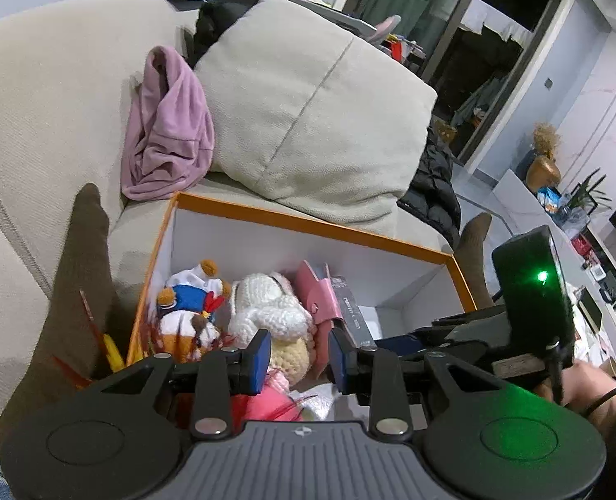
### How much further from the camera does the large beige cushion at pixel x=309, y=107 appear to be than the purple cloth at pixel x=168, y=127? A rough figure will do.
Around 10 centimeters.

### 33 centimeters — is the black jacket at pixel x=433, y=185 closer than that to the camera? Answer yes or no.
No.

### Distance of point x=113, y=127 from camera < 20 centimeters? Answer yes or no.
No.

